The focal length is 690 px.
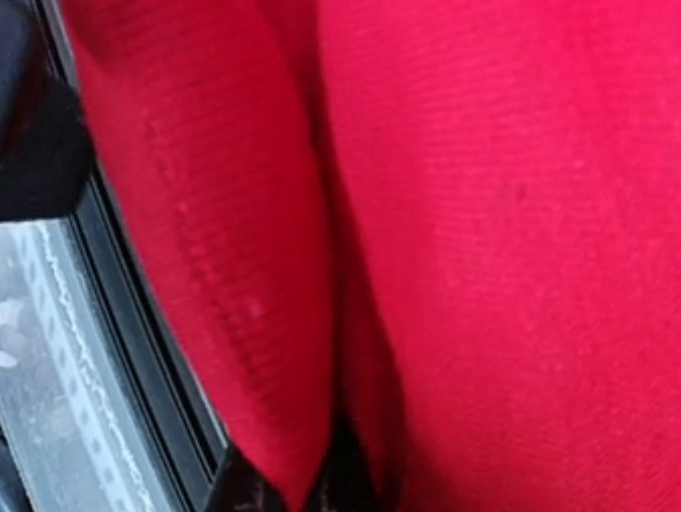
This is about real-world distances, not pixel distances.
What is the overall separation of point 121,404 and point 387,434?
0.408 feet

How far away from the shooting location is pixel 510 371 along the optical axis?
61 mm

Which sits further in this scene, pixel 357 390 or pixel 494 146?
pixel 357 390

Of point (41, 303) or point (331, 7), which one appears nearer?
point (331, 7)

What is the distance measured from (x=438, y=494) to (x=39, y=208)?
6.1 centimetres

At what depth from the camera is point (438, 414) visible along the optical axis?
0.070 metres

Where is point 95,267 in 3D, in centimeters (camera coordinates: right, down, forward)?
(-6.6, 0.3, 17.8)

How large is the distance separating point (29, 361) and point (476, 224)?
287 mm

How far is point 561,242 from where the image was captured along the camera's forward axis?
0.053 meters

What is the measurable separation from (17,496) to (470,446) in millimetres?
889

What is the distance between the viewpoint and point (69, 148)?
8.4cm

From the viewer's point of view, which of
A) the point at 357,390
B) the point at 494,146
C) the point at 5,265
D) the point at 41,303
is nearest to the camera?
the point at 494,146

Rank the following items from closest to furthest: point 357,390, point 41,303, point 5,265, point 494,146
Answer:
point 494,146 < point 357,390 < point 41,303 < point 5,265

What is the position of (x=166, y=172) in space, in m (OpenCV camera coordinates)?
(-0.016, -0.008, 0.063)

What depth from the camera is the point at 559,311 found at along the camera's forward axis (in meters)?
0.055

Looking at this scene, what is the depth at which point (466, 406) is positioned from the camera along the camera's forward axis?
2.61 inches

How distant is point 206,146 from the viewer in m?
0.063

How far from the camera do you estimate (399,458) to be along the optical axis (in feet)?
0.258

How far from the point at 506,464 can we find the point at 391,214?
27 millimetres

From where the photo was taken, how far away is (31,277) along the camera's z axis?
23.6 centimetres

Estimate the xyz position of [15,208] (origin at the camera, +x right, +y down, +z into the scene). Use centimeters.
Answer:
(-4.2, -0.6, 8.3)
